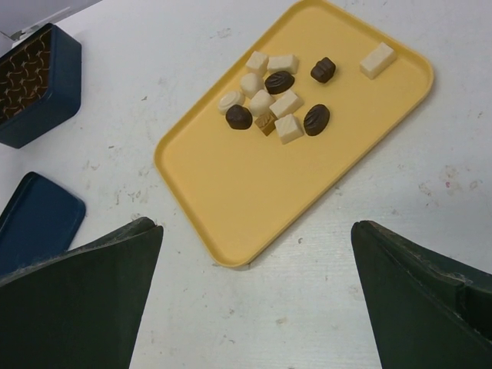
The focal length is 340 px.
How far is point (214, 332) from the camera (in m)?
0.354
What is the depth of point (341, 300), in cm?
31.0
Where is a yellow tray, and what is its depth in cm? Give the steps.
Location: (245, 191)
Endpoints: (186, 215), (380, 31)
Apparent size = √((380 - 186)² + (215 - 31)²) = 267 px
Actual size ≈ 30.9 cm
Depth = focal length × actual size / apparent size = 340 × 30.9 / 267 = 39.3 cm
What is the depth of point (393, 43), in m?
0.356
